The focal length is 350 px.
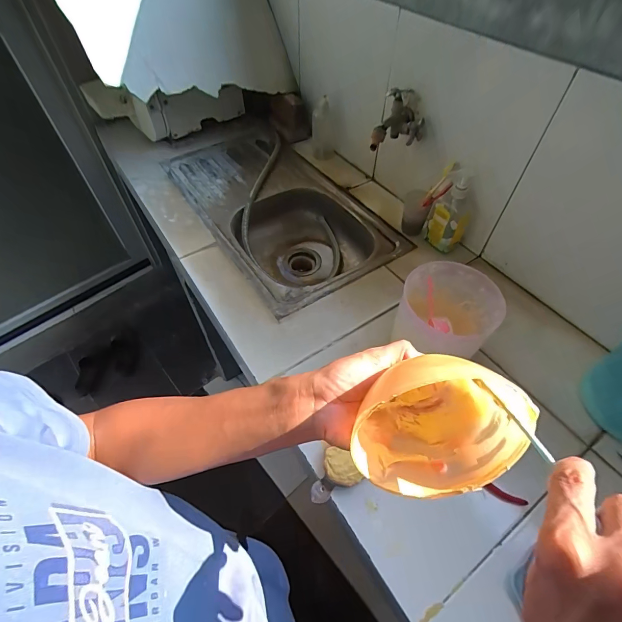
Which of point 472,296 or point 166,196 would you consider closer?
point 472,296

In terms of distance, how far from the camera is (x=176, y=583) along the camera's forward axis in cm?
28.4

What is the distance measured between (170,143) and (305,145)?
0.469 meters

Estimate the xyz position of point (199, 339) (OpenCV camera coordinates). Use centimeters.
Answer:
(-52.7, 13.3, 163.1)

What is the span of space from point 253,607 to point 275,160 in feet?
3.448

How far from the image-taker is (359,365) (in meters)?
0.299

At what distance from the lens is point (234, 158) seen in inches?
45.24

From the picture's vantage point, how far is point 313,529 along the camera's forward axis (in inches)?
48.46

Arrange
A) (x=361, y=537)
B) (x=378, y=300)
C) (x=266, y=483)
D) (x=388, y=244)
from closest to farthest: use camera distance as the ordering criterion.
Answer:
(x=361, y=537)
(x=378, y=300)
(x=388, y=244)
(x=266, y=483)

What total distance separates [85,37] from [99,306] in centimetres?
124.2

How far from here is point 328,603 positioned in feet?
3.772

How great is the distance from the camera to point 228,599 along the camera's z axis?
1.079 feet

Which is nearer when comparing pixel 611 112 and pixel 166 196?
pixel 611 112

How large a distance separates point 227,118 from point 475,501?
1.239m

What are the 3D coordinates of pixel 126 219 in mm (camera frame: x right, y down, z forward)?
(-871, -432, 1637)

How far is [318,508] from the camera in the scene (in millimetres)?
1235

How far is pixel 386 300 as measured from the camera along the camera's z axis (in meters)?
0.738

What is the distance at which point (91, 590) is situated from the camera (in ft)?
0.682

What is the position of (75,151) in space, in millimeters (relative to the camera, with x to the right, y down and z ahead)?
(-953, -647, 1402)

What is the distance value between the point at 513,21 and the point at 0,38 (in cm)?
143.9

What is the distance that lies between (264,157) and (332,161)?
9.06 inches

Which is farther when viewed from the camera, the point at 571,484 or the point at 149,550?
the point at 149,550

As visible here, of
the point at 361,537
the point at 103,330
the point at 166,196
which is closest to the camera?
the point at 361,537
